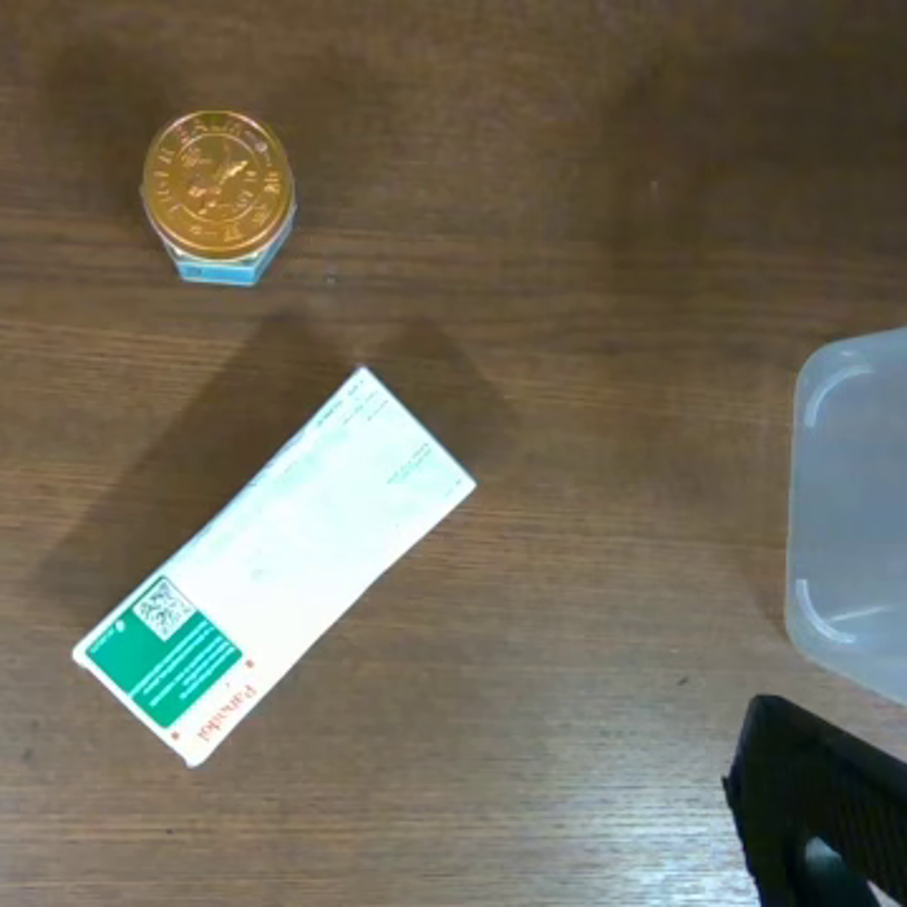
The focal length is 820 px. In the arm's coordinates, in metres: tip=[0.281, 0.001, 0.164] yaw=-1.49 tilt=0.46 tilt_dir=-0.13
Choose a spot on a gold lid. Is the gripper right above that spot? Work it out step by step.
Gold lid: at (217, 177)
Where the gripper would land: (292, 567)
Offset right in the image ≈ -0.022 m
Offset up in the image ≈ 0.106 m
Image right, in the arm's axes = (cos(yaw), sin(yaw)) = (cos(-1.49), sin(-1.49)) = (0.081, -0.997)
Image up, in the arm's axes = (-sin(yaw), cos(yaw)) = (0.997, 0.081)
Move = offset right × image right + offset up × image up = -0.022 × (0.081, -0.997) + 0.106 × (0.997, 0.081) = (0.104, 0.031) m
New position = tip + move = (0.281, 0.001) + (0.104, 0.031) = (0.385, 0.032) m
Distance to move = √(0.104² + 0.031²) = 0.109 m
Lined up (within 0.02 m)? 0.109 ≥ 0.02, so no
